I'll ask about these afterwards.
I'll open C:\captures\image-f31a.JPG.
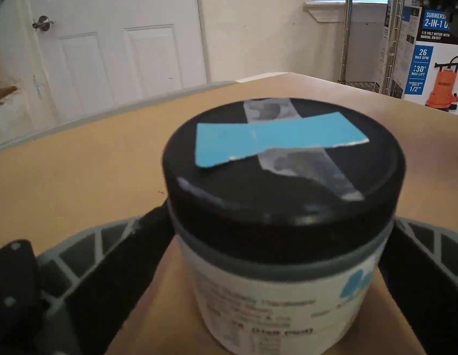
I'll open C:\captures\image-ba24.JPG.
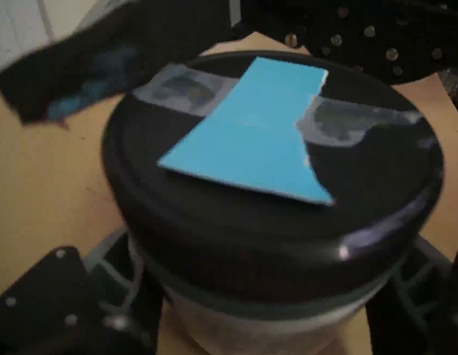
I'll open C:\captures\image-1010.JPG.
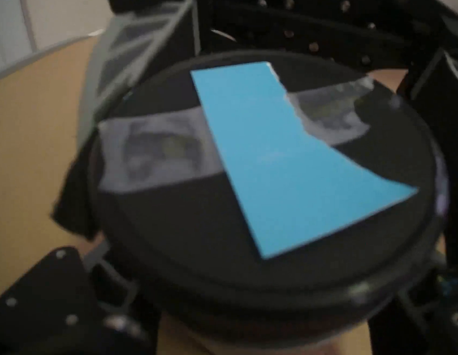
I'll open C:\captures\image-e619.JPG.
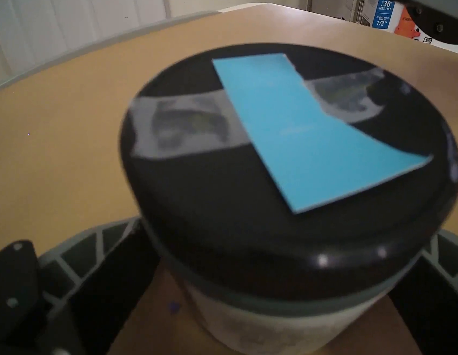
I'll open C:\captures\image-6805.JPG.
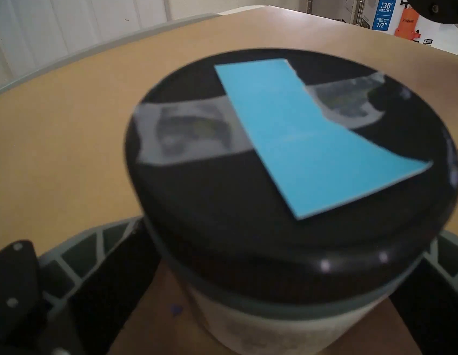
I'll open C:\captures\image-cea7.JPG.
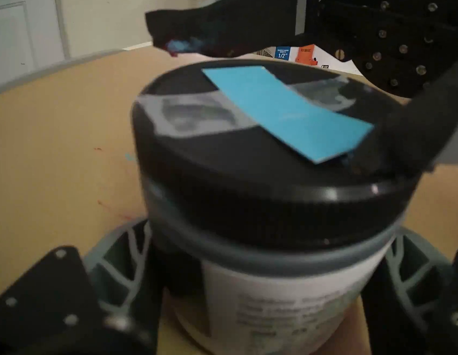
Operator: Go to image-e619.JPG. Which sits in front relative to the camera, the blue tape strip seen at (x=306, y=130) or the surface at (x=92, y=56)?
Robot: the blue tape strip seen at (x=306, y=130)
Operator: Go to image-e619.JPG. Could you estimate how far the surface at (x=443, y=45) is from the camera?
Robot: ~59.9 cm
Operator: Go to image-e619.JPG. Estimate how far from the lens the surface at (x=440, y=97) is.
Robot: ~19.4 cm
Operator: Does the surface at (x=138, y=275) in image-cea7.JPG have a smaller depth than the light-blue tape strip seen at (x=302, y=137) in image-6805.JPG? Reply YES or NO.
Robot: NO
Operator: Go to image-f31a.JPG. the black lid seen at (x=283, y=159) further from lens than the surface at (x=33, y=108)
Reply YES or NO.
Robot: NO
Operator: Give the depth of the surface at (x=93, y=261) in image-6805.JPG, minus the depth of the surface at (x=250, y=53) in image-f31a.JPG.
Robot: -90.3 cm
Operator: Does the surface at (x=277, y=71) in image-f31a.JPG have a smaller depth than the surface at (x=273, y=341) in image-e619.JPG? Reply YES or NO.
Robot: NO
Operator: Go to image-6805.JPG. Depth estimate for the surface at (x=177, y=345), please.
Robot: ~9.7 cm
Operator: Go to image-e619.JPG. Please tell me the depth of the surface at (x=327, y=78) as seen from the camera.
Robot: ~5.9 cm
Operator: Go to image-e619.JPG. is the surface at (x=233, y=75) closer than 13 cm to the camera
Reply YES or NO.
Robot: YES
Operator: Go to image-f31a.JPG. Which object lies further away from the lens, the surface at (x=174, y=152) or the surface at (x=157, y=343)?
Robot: the surface at (x=157, y=343)
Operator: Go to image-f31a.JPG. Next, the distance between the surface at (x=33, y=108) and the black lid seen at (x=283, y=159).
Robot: ~165.5 cm
